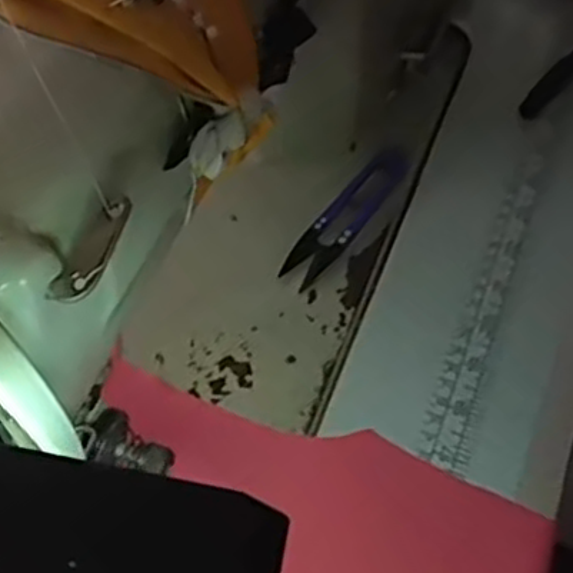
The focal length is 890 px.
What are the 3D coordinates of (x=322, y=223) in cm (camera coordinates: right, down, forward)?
(1.9, -3.4, 48.1)

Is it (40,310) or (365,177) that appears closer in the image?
(40,310)

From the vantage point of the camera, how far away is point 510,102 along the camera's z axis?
1.724ft

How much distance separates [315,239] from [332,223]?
13 mm

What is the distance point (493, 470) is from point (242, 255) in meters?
0.170

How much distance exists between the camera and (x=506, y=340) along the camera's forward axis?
0.447 m

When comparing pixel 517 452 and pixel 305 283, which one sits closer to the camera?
pixel 517 452

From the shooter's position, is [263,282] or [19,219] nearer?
[19,219]

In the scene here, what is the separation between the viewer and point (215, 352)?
44.4cm

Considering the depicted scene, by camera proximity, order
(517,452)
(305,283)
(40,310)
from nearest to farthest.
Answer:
(40,310), (517,452), (305,283)

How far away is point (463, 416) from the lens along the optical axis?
0.425 meters

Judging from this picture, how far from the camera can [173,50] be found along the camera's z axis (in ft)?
0.841

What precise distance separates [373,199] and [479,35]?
0.489ft

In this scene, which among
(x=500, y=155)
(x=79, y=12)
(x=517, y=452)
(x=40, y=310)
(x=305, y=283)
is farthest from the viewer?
(x=500, y=155)

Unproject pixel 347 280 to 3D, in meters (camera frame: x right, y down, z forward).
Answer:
(0.032, -0.003, 0.464)

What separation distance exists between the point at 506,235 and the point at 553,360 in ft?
0.252

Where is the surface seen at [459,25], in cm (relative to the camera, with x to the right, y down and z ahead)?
(10.9, -16.6, 56.7)

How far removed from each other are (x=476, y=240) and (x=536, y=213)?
35mm

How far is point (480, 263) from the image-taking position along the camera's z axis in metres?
0.476

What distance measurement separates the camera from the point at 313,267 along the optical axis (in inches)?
18.41

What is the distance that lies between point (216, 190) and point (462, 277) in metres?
0.142

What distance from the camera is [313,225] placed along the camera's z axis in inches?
18.95

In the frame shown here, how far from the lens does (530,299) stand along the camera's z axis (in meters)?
0.456
